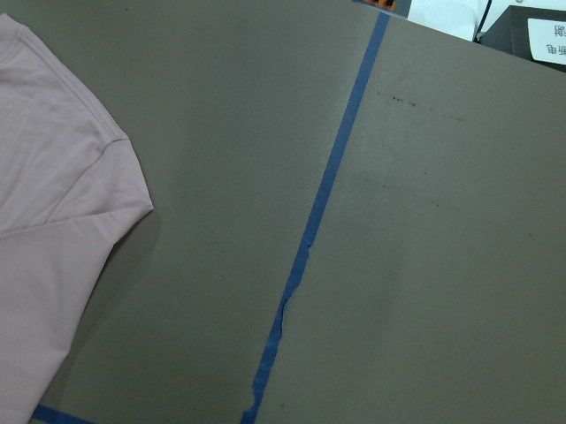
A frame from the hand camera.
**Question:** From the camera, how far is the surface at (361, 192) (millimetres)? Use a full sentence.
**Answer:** In camera coordinates, the surface at (361, 192) has a depth of 340 mm.

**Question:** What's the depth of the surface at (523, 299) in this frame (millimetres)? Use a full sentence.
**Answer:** The surface at (523, 299) sits 332 mm from the camera.

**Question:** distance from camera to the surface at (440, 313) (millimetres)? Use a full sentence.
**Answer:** In this image, the depth of the surface at (440, 313) is roughly 326 mm.

